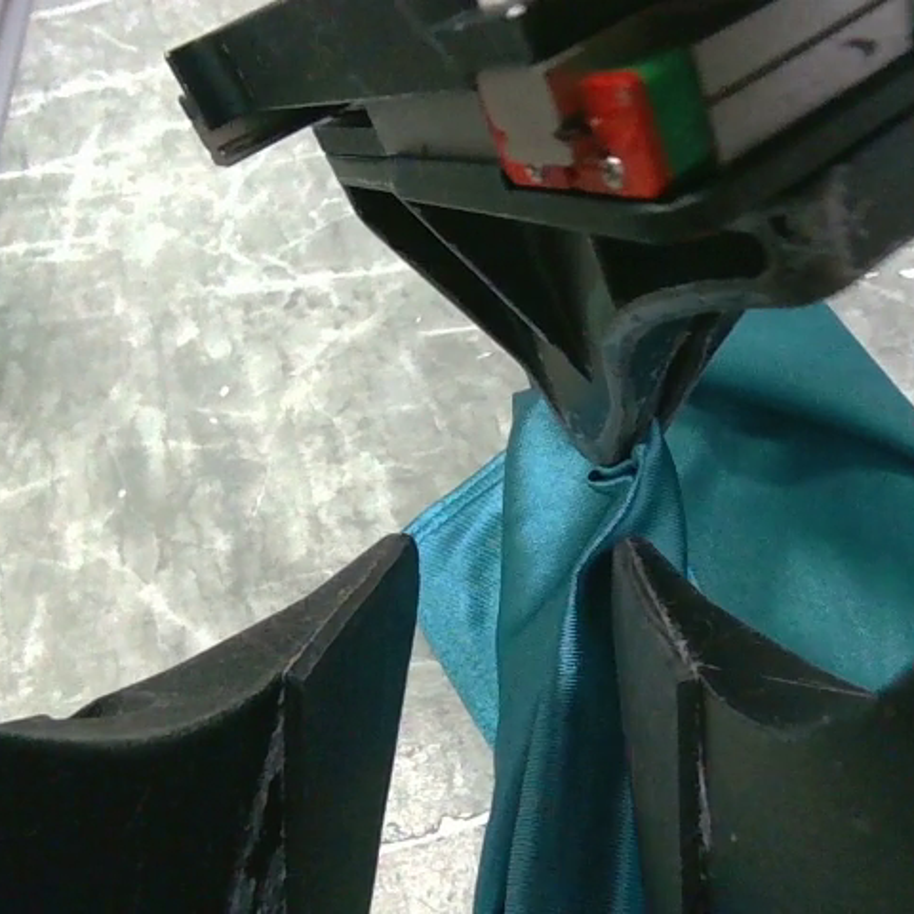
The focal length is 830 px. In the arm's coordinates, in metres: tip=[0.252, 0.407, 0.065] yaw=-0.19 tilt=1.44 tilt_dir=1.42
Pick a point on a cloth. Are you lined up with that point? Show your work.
Cloth: at (808, 499)
Where the gripper would land if it went straight down: (543, 597)
Gap right in the picture ≈ 0.056 m
Gap up in the picture ≈ 0.028 m
Picture right, in the arm's axes = (cos(yaw), sin(yaw)) = (cos(-0.19), sin(-0.19)) = (0.982, -0.189)
Picture up, in the arm's axes = (-sin(yaw), cos(yaw)) = (0.189, 0.982)
Move = gap right × picture right + gap up × picture up = 0.056 × (0.982, -0.189) + 0.028 × (0.189, 0.982) = (0.060, 0.017) m
New position = tip + move = (0.252, 0.407) + (0.060, 0.017) = (0.312, 0.424) m
Length of the move = √(0.060² + 0.017²) = 0.062 m
Lined up (within 0.02 m)? 0.062 ≥ 0.02, so no
